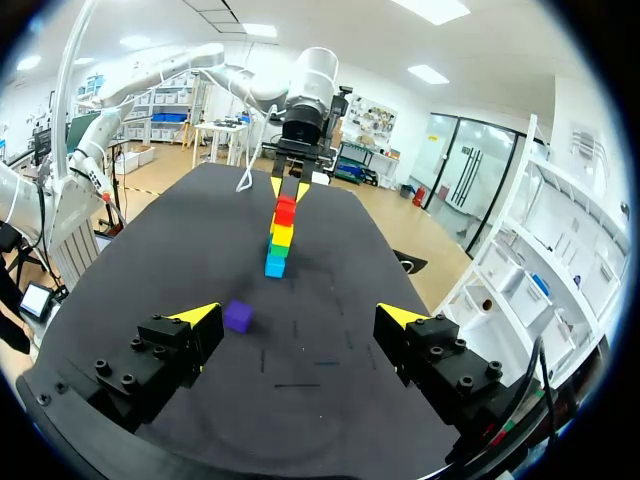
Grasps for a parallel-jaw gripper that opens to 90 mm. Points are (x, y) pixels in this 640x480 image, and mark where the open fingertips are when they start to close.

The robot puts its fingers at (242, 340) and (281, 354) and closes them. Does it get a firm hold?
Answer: No

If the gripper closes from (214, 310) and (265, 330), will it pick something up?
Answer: Yes

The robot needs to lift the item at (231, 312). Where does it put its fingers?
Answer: [[222, 312], [257, 328]]

